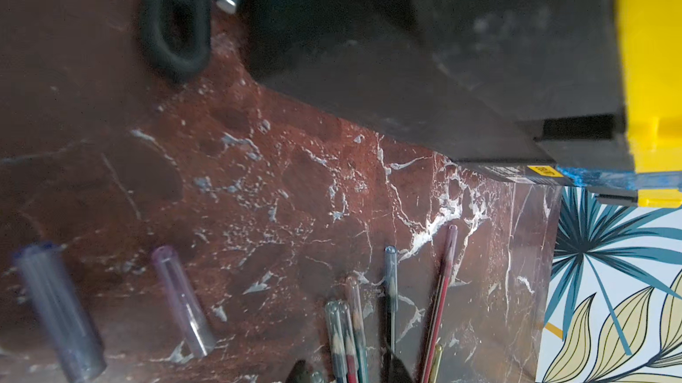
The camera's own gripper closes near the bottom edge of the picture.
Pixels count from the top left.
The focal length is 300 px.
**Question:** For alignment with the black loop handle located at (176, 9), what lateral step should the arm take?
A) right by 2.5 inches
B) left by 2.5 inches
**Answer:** B

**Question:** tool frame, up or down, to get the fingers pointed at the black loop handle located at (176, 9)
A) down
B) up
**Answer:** B

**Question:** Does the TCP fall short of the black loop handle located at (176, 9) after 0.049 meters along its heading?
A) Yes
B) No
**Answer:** A

